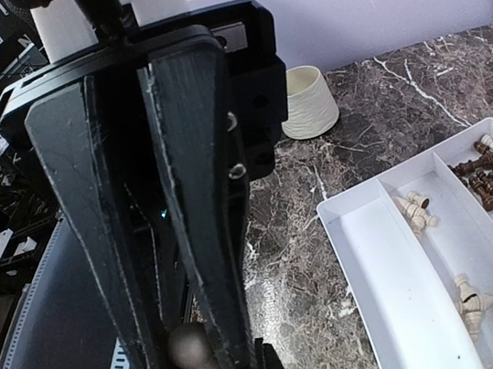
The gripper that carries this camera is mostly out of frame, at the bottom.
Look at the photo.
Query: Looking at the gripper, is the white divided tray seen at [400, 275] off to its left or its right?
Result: right
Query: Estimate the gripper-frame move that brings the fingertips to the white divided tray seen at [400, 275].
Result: 17.4 cm right, then 10.6 cm down, then 15.9 cm forward
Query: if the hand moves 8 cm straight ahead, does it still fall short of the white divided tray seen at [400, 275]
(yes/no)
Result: Yes
